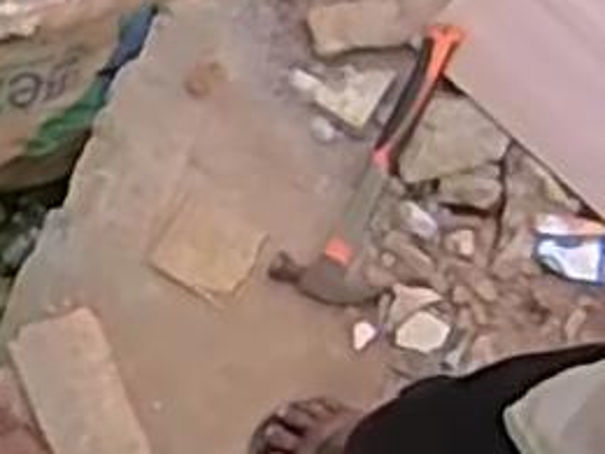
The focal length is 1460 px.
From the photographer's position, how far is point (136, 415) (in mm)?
1468

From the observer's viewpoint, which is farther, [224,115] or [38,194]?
[38,194]

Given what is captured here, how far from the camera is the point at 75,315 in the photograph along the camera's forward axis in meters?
1.513

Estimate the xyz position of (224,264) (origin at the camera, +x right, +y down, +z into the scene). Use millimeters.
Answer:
(-82, 39, 1536)

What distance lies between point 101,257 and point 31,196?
49.4 cm

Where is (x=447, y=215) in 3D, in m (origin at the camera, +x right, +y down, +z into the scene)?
(0.155, -0.012, 1.546)

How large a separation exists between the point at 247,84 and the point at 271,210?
15.4cm

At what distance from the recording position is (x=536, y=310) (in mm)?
1511

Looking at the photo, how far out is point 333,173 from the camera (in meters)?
1.577

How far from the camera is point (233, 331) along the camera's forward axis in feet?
4.960

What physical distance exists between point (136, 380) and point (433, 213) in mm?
357

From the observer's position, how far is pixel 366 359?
1.501 meters

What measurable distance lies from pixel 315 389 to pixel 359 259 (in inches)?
5.74

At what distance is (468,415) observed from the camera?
2.961 ft

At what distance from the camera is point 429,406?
947 mm

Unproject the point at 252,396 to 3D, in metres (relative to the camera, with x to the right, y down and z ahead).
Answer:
(-0.050, 0.171, 1.484)

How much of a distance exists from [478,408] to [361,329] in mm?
612

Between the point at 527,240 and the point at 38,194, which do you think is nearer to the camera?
the point at 527,240

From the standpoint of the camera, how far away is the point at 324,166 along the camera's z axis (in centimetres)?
158.2

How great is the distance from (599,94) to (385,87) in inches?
9.07
